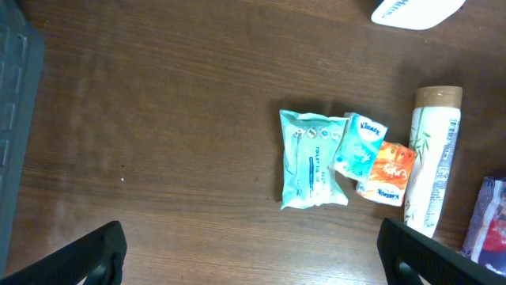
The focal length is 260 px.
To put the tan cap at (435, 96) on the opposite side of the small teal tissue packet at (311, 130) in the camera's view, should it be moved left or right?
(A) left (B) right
A
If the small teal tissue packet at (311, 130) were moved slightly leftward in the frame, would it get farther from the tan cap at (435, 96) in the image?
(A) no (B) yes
B
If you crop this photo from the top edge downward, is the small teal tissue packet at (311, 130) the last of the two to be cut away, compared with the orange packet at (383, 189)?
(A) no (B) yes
A
